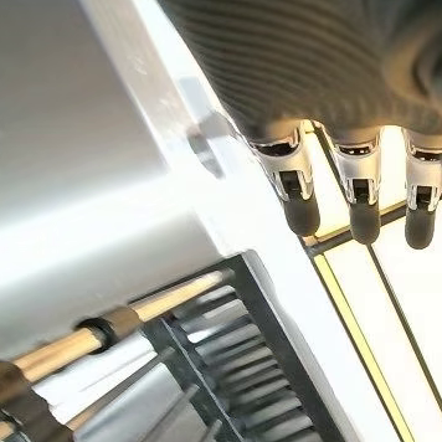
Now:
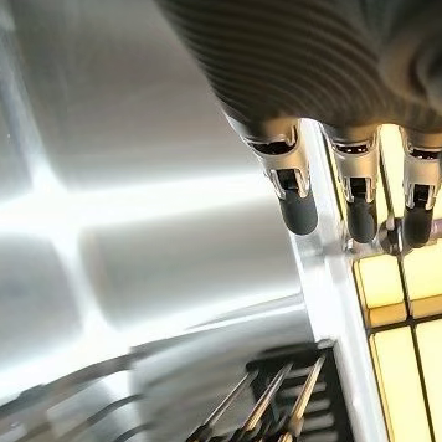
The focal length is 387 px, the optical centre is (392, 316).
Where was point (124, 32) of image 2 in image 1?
out of view
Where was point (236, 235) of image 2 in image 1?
[74, 141]
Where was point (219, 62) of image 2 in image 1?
on the gripper
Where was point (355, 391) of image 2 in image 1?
[295, 318]
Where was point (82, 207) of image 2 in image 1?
out of view
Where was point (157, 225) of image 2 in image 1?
out of view
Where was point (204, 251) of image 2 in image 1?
[37, 173]
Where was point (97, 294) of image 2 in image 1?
out of view
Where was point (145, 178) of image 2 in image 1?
out of view
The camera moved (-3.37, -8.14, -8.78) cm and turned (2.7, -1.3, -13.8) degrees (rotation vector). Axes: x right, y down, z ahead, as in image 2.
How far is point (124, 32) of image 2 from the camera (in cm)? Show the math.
In image 1: out of view, so can't triangulate
Depth by eye ≈ 32.9 cm
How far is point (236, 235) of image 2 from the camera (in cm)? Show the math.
In image 1: (74, 141)
Lens distortion: small
Corrected for the turn = (74, 141) rotated by (-2.7, 1.3, 13.8) degrees = (142, 99)
Shift in y = 99 - 235 = -136 px
Pixels from centre = 99 - 316 = -217 px
Depth = (focal length × move down - pixels from centre × move ahead) / shift = (387 × (-8.14) - (-217) × (-8.78)) / (-136) = (-3150.18 - 1905.26) / (-136) = -5055.44 / (-136) = 37.2 cm
